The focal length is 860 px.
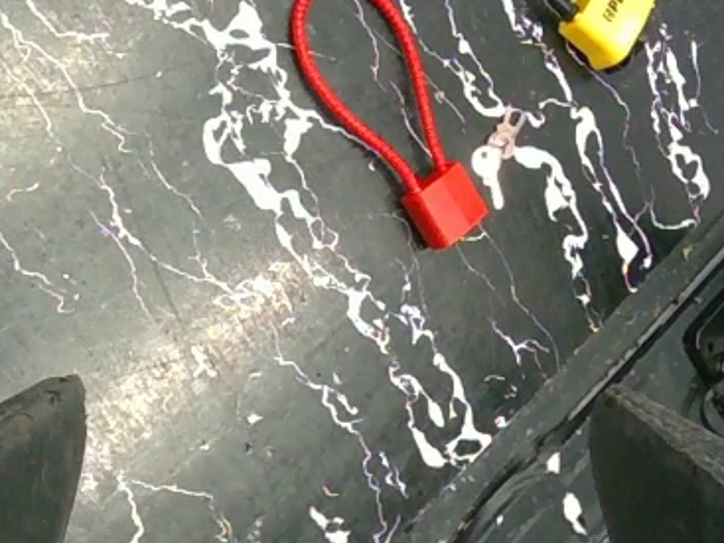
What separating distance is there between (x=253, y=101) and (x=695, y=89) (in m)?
0.306

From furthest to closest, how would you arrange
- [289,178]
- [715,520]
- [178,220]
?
[289,178] > [178,220] > [715,520]

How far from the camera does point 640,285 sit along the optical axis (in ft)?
1.684

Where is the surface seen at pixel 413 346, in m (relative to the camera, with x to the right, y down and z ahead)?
(0.025, 0.038, 0.426)

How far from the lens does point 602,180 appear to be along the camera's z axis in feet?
1.633

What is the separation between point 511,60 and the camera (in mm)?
466

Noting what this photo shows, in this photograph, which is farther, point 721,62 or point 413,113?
point 721,62

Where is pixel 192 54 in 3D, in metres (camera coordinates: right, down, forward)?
(-0.074, -0.094, 0.372)

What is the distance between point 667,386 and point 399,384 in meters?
0.199

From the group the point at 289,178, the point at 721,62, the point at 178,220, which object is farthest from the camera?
the point at 721,62

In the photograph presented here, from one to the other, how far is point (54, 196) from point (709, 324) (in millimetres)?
399

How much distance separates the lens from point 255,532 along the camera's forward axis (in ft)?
1.241

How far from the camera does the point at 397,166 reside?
1.357ft

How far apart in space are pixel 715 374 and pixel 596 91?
192mm

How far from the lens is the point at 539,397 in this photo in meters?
0.468

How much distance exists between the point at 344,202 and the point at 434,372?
0.098 metres

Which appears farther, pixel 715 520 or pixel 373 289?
pixel 373 289

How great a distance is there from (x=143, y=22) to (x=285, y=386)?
0.169m

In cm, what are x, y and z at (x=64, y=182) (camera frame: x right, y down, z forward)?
(-12.0, -3.6, 34.2)

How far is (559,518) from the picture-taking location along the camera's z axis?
0.474 meters

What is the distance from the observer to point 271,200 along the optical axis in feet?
1.276

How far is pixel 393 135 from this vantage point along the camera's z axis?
425mm
